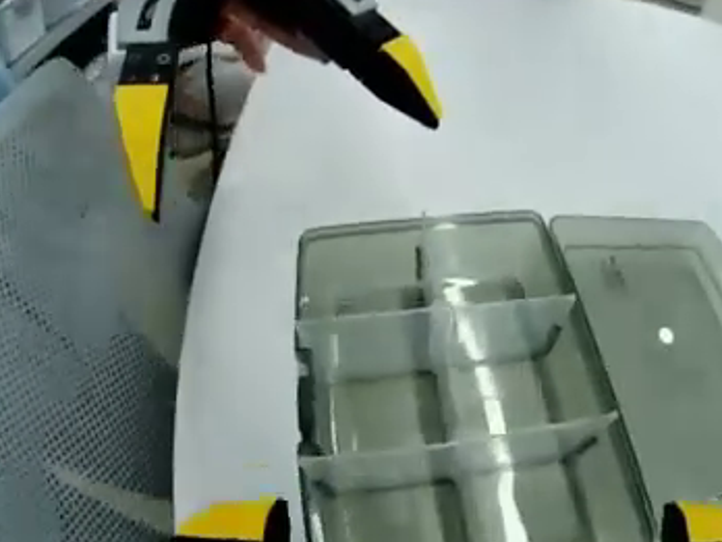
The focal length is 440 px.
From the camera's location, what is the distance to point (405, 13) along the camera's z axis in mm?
500

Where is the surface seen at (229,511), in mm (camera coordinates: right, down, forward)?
(-49, 78, 128)

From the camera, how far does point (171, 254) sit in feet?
0.886

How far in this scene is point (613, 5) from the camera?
0.564 meters

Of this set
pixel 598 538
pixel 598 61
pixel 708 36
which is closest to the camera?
pixel 598 538

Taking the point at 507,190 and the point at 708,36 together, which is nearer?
the point at 507,190

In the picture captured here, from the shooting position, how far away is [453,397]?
191 mm

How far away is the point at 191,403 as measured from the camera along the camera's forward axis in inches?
8.19

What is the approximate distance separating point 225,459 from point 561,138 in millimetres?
316

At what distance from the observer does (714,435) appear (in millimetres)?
135

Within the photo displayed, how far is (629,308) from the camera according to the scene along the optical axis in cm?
17.9

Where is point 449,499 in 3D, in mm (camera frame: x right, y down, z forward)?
(33, 95, 163)

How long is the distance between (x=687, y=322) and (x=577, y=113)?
232 mm

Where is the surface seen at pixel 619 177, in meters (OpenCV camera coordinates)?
(0.184, -0.073, 0.276)

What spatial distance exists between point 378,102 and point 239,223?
0.526 feet

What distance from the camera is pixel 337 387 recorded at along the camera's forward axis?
20.3 cm

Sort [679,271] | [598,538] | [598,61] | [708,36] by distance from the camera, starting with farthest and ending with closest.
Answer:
[708,36]
[598,61]
[679,271]
[598,538]

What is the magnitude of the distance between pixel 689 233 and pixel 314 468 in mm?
232

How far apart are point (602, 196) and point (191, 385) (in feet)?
0.921

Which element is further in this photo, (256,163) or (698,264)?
(256,163)

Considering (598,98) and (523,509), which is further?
(598,98)

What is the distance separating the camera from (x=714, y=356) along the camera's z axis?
0.157m

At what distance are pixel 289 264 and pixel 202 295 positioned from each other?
0.056 m
